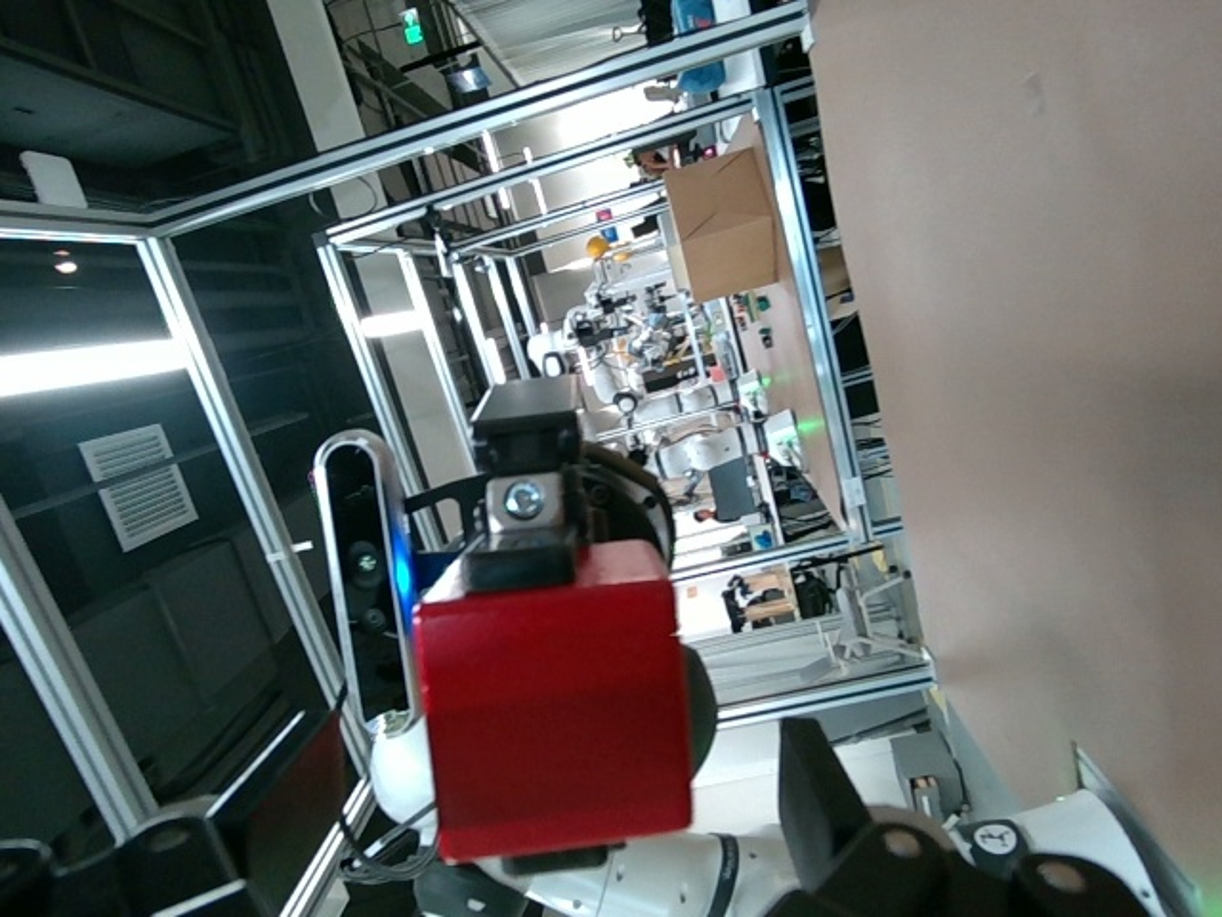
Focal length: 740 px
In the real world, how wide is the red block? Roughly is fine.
0.05m.
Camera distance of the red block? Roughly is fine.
0.15m.
